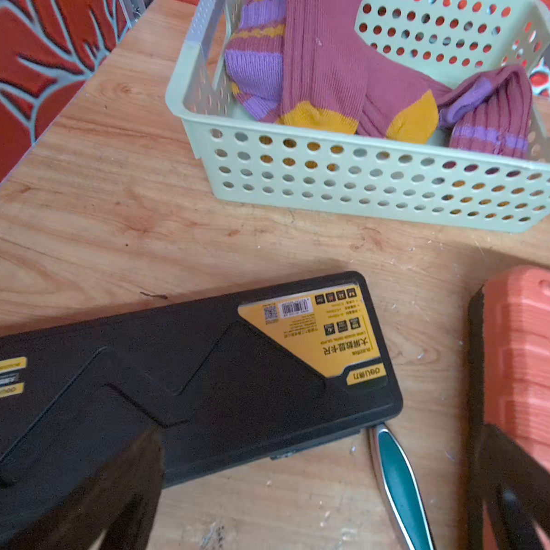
1. How much should the claw move across and up or down to aim at the teal-handled wrench at <398, 486>? Use mm.
Right: 45 mm and down: 91 mm.
2. If we only count the gripper's forward direction, how far is the black case at <111, 390> from the fingertips? Use mm.
56 mm.
3. Checking alignment with the black case at <111, 390>: does the arm go left or right?
Left.
4. How much more must the gripper move forward for its fingers to be level with the teal-handled wrench at <398, 486>? Use mm.
38 mm.
